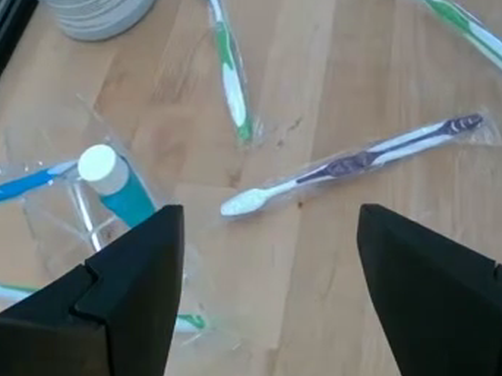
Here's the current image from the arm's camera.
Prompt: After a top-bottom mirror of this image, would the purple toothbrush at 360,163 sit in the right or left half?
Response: Right.

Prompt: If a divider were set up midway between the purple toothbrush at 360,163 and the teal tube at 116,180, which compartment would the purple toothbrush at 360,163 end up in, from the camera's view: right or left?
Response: Right.

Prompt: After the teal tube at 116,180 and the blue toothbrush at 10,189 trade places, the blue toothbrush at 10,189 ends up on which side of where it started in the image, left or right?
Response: Right.

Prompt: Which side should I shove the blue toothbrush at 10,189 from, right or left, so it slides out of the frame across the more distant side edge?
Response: Left.

